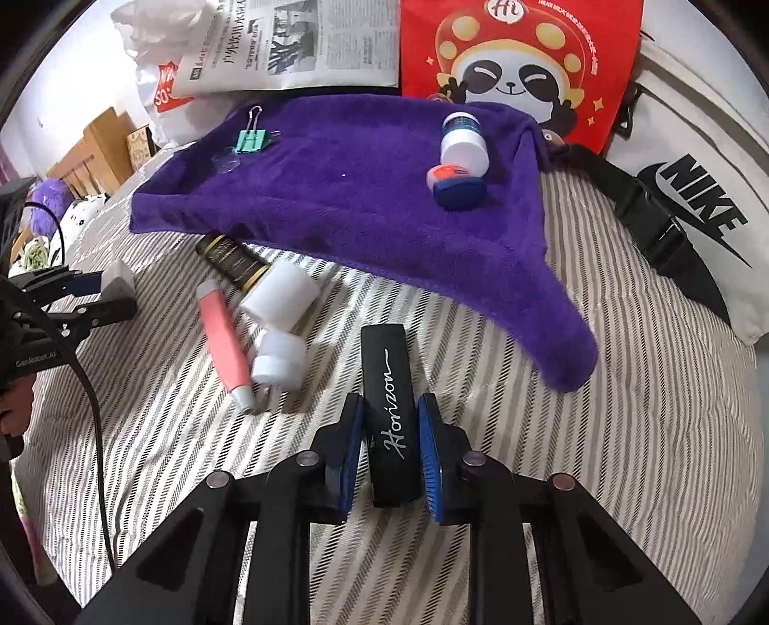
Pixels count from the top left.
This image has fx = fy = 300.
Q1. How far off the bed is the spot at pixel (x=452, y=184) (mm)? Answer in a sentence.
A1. Its height is 24 mm.

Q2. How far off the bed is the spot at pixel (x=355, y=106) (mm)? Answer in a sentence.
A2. Its height is 29 mm.

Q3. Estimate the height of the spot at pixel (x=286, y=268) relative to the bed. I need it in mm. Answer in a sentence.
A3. It's 27 mm up.

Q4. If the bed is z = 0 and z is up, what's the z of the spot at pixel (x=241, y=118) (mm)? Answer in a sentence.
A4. It's 35 mm up.

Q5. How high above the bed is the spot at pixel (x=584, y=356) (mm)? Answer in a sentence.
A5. It's 20 mm up.

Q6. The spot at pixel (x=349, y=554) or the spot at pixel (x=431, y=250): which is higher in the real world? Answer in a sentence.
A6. It's the spot at pixel (x=431, y=250).

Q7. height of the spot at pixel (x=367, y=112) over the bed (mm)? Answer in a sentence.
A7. It's 23 mm up.

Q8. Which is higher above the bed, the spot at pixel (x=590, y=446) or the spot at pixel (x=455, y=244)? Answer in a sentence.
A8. It's the spot at pixel (x=455, y=244).

